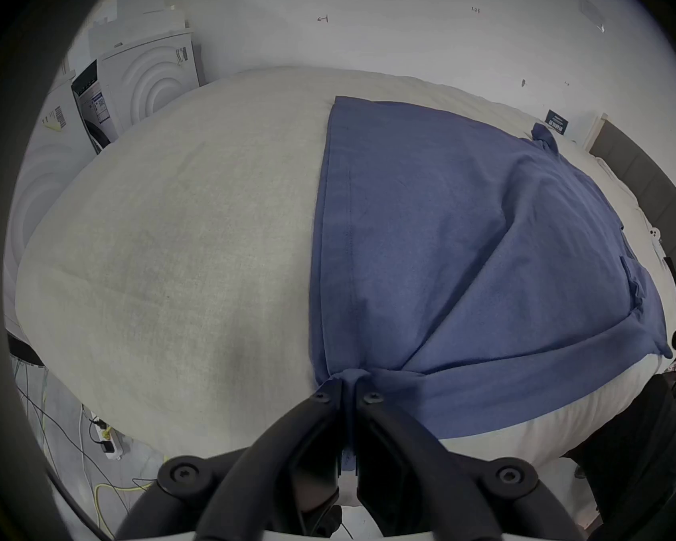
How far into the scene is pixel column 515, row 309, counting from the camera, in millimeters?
Close to 130 millimeters.

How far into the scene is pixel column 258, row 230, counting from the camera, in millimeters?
Close to 155 millimeters.

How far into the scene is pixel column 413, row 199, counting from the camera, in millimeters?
Close to 177 millimeters.

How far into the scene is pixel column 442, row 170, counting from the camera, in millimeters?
Close to 206 millimeters.

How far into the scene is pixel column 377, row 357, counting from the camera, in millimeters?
Close to 116 millimeters.

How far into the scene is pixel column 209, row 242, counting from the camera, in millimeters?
Close to 150 millimeters.

